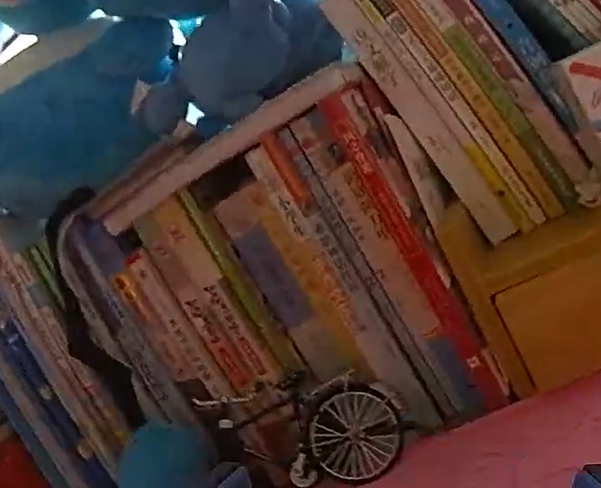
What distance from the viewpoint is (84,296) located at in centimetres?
47.7

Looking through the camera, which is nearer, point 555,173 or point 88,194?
point 555,173

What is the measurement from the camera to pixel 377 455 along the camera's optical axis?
42.7cm

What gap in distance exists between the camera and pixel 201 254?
0.46m

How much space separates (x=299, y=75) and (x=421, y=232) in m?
0.14

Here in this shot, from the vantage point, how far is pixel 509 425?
0.38 m

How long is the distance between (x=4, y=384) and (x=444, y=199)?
361mm

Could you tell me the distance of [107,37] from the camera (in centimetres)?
44.6

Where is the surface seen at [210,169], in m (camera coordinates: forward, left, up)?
(0.437, 0.060, 0.049)

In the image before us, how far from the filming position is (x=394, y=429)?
430 mm

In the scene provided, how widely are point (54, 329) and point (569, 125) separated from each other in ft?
1.28

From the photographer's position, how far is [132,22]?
1.460 feet

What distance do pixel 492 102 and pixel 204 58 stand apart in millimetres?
191

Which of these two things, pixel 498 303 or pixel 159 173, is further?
pixel 159 173

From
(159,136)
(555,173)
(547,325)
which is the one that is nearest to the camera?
(547,325)

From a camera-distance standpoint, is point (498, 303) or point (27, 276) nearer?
point (498, 303)

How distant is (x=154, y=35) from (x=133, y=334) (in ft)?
0.70

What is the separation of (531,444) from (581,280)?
0.323 ft

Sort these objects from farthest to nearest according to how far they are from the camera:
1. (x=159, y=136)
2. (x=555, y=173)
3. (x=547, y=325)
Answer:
(x=159, y=136) > (x=555, y=173) > (x=547, y=325)

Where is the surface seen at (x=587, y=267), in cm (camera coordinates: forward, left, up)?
(35.7, -16.2, -1.2)

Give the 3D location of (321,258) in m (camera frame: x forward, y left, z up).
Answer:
(0.447, -0.014, -0.010)

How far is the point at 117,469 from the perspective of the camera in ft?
1.58

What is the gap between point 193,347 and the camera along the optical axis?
47.5 centimetres
